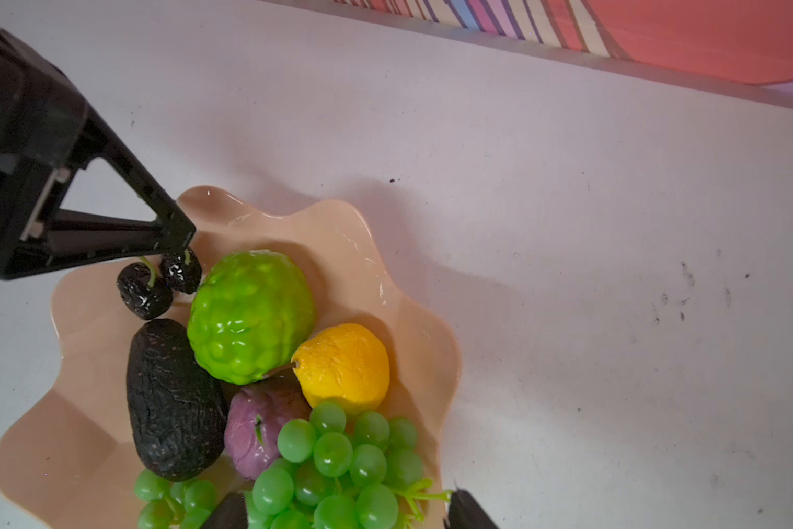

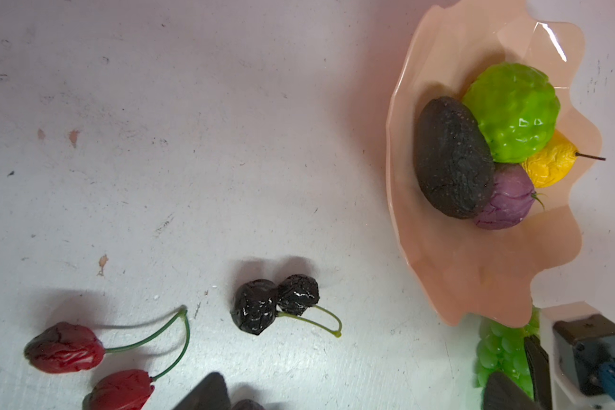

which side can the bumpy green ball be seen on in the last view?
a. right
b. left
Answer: a
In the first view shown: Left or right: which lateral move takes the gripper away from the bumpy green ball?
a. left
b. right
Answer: b
